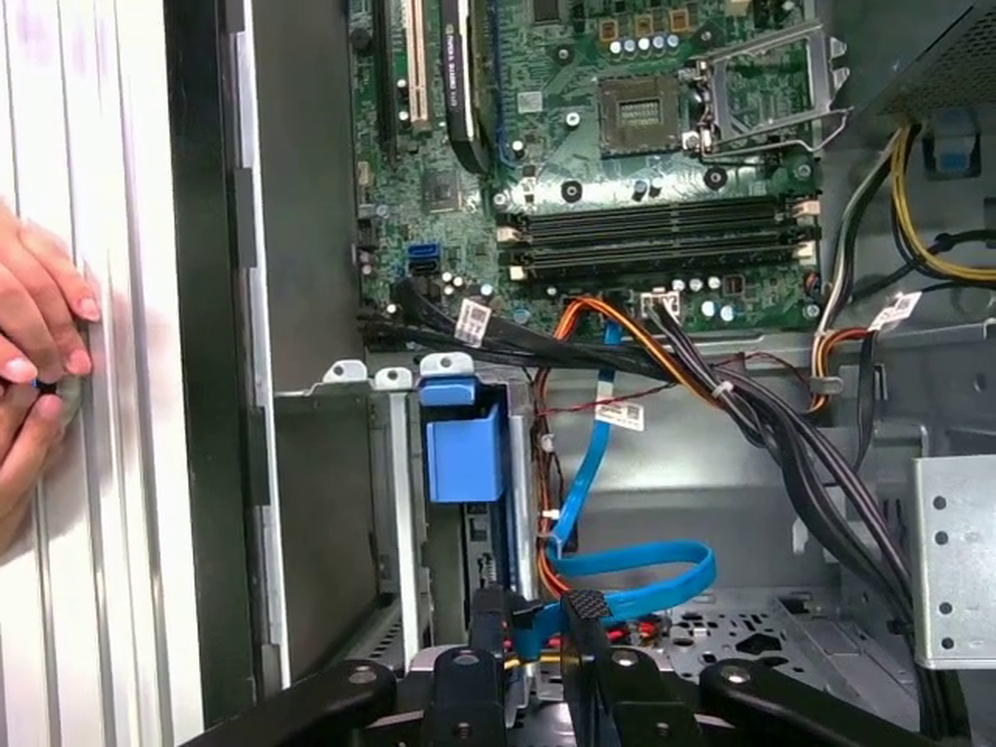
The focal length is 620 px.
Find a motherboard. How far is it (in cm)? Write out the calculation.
Pixel: (540, 164)
Edges: (357, 166), (817, 166)
Size in pixels = 817 - 357 = 460 px
Physical size ≈ 24.6 cm
Distance from the camera = focal length · physical size / size in pixels = 620 · 24.6 / 460 = 33.2 cm
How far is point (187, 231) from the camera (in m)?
0.194
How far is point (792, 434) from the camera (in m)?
0.246
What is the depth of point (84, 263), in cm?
39.7
